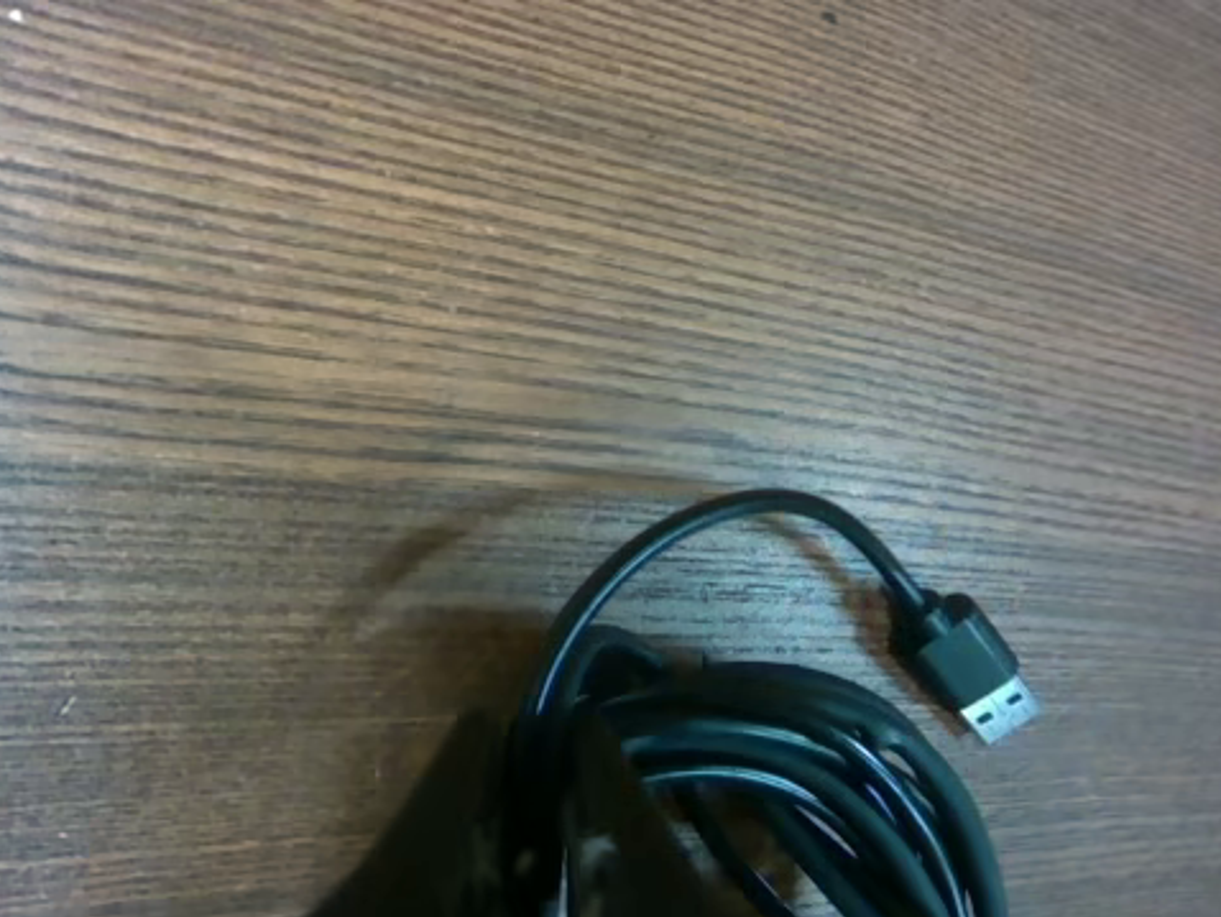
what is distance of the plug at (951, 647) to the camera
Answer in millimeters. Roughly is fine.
Around 138 mm
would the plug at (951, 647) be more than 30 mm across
No
